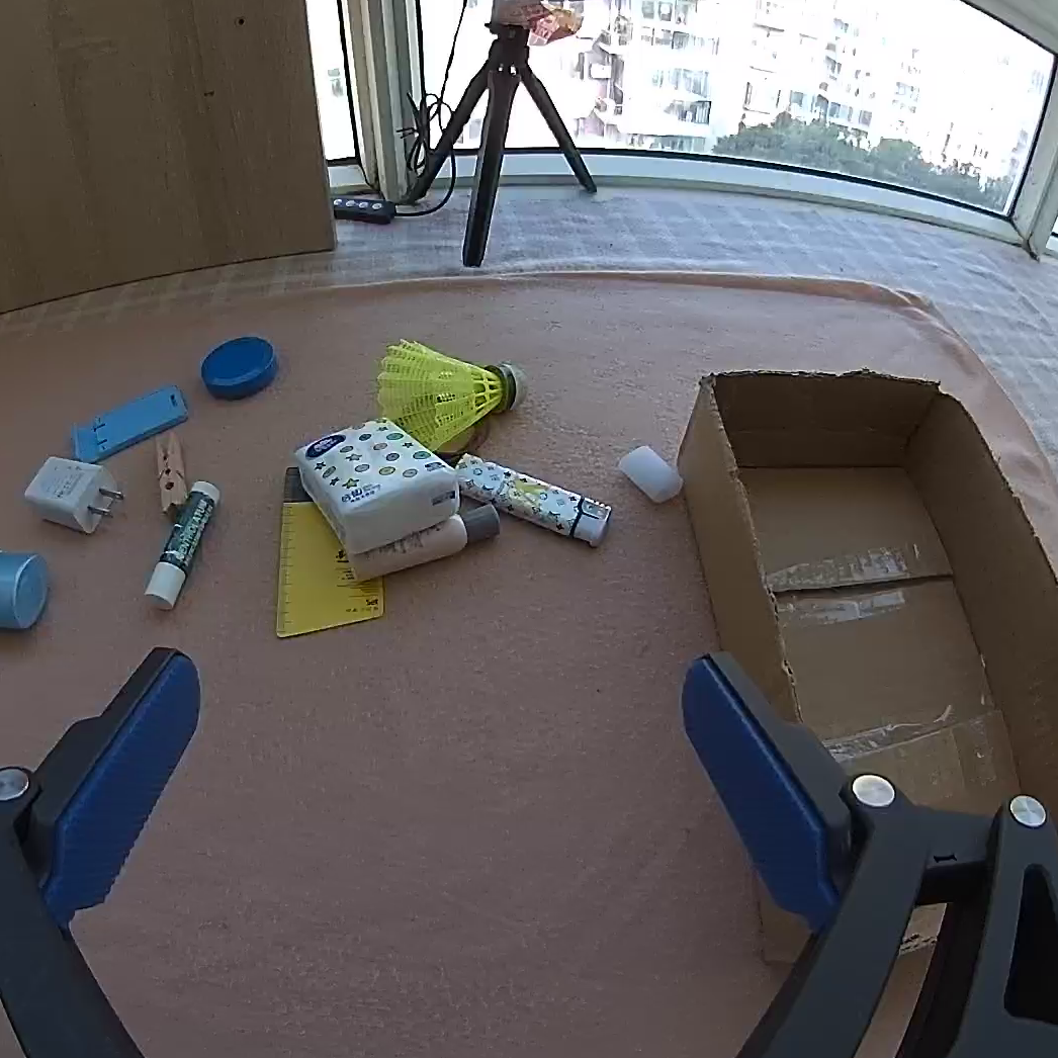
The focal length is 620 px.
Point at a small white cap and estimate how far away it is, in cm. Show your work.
Position in the image: (649, 472)
Edge pixels: (629, 451), (675, 497)
Span in pixels = √((675 - 629)² + (497 - 451)²) = 65 px
Physical span ≈ 3.4 cm
Distance from the camera = focal length × physical span / span in pixels = 620 × 3.4 / 65 = 32.4 cm
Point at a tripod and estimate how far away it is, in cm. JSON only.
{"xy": [506, 83], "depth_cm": 40.7}
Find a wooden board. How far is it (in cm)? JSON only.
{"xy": [70, 73], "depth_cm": 35.4}
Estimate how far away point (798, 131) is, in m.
0.524
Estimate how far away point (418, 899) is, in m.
0.191
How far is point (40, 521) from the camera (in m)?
0.316
